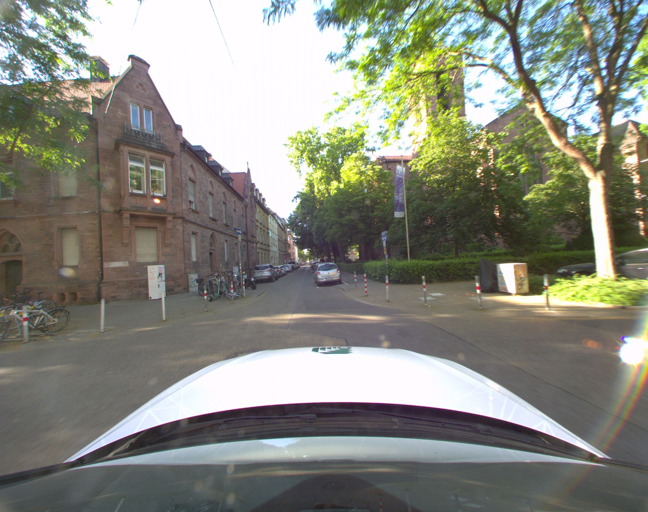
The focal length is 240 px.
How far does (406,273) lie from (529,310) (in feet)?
20.5

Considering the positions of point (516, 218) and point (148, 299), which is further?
point (516, 218)

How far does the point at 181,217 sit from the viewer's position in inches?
581

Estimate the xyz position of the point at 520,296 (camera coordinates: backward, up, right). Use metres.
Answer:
(-8.27, -1.40, 6.55)

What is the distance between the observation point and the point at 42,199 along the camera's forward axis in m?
12.5

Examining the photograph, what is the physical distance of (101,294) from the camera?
12150 millimetres

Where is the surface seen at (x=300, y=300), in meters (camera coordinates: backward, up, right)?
(-10.08, -1.87, -1.18)

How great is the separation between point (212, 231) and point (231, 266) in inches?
207

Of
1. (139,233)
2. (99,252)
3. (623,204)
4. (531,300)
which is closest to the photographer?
(531,300)

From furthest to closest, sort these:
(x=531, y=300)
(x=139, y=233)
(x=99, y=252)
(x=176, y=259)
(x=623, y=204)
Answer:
(x=623, y=204) > (x=176, y=259) > (x=139, y=233) > (x=99, y=252) > (x=531, y=300)

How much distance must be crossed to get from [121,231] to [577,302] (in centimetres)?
1913

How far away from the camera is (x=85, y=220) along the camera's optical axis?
12.5 metres

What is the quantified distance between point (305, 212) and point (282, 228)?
39787 millimetres

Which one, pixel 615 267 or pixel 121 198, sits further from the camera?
pixel 121 198

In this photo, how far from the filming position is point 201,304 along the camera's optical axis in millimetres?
10619

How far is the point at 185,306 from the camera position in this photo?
34.0 ft

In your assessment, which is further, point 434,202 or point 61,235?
point 434,202

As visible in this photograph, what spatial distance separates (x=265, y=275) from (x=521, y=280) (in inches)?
707

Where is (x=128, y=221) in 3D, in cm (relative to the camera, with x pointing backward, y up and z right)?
(-1242, 165, -1026)

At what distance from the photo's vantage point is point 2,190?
507 inches

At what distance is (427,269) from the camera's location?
12564 mm

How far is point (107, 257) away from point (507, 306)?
17.3 meters

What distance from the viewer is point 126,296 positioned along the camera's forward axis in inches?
499
